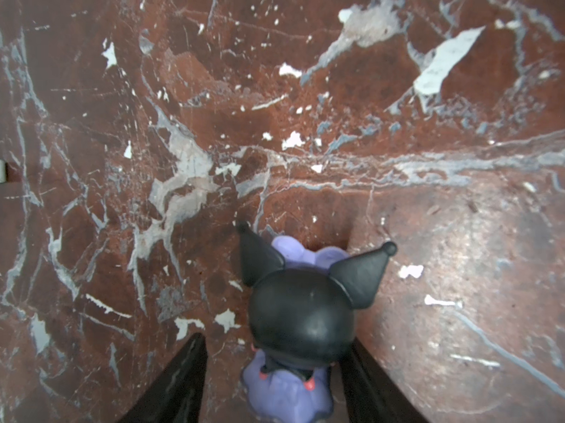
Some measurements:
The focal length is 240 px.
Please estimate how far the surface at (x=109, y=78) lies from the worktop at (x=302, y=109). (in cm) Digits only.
10.7
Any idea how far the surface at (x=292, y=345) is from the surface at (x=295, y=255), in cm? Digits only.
2.9
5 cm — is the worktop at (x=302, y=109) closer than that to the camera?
No
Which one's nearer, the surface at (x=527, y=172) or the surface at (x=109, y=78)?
surface at (x=527, y=172)
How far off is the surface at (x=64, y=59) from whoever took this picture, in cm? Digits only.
13.1
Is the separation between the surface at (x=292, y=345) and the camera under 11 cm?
Yes
